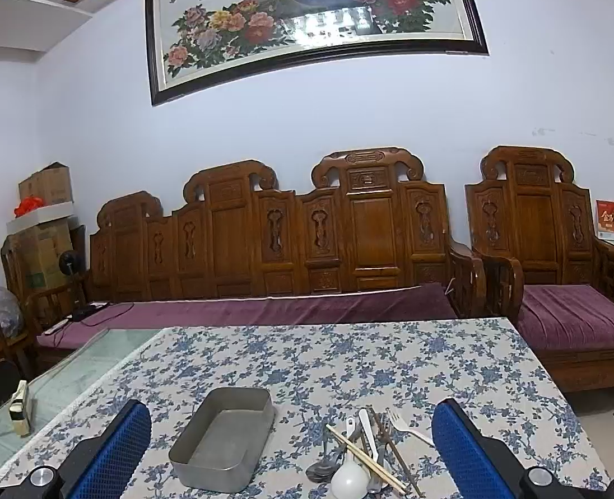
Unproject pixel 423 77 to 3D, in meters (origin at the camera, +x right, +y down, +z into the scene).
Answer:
(0.558, -0.855, 1.461)

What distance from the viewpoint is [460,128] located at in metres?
1.47

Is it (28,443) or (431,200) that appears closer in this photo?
(28,443)

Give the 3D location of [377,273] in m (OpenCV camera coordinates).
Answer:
(0.323, 0.105, 1.549)

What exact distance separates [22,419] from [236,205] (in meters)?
1.39

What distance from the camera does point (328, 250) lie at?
1.62 meters

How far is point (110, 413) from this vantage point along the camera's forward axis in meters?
0.60

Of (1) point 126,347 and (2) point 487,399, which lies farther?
(1) point 126,347

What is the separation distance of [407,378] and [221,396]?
375mm

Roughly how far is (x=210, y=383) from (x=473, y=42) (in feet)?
6.00

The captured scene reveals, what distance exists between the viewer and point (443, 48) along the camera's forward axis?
1396mm

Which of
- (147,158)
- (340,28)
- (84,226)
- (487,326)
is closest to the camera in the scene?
(487,326)

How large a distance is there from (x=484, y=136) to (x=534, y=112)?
329 mm

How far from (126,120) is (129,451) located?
2.23m

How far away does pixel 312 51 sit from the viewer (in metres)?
1.54

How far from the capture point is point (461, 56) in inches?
54.72

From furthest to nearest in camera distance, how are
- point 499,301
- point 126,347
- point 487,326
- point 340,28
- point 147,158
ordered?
point 147,158 > point 340,28 > point 499,301 > point 126,347 > point 487,326

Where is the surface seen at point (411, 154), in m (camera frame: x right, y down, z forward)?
(0.482, -0.454, 1.519)

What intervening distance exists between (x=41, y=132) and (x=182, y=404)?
2.62 metres

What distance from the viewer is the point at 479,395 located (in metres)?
0.55

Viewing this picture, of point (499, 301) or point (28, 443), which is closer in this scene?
point (28, 443)

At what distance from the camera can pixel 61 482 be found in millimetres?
53

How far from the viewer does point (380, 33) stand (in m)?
1.45
